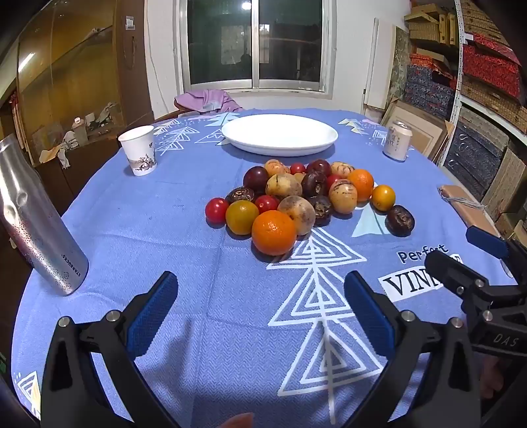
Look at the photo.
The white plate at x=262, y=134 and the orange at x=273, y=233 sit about 13.6 inches from each other.
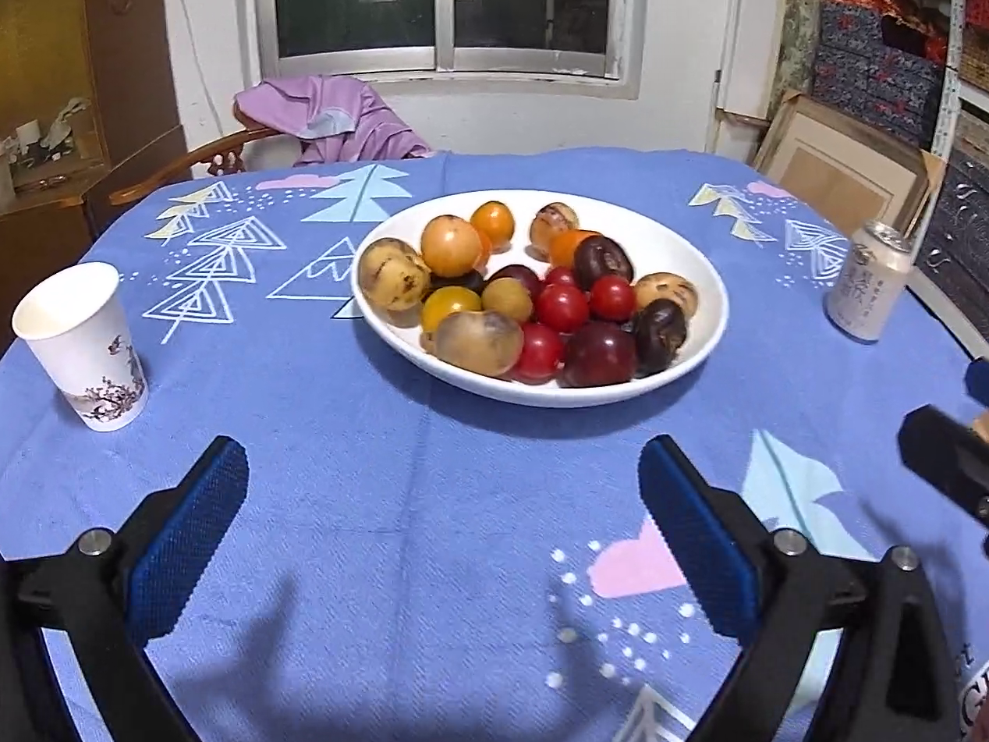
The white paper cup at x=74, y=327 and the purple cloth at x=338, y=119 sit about 36.0 inches from each other.
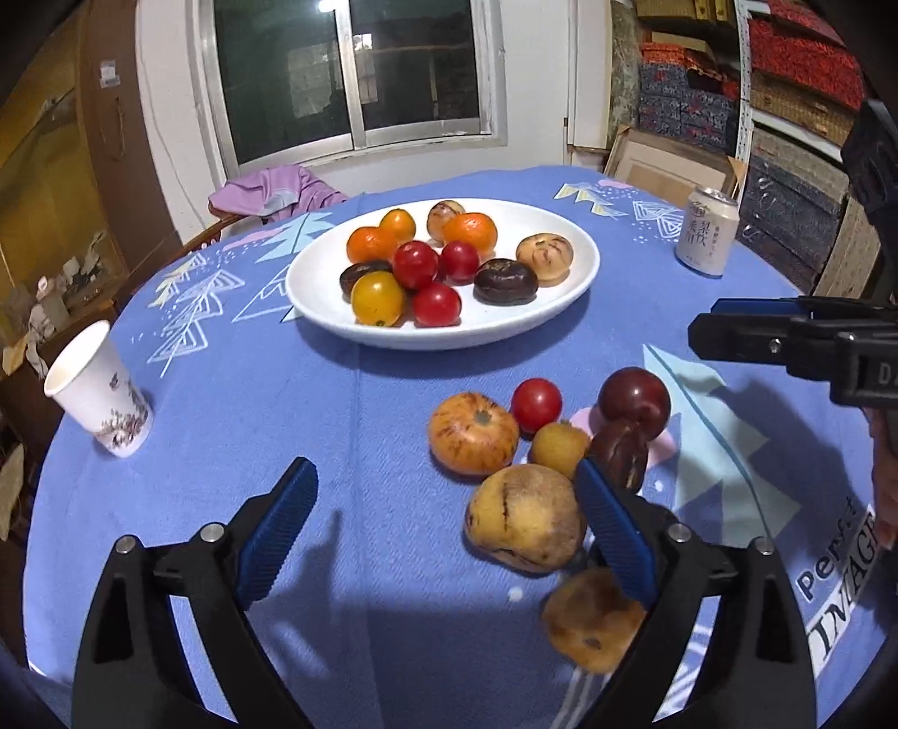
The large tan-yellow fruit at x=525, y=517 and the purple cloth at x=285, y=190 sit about 41.5 inches from each other.
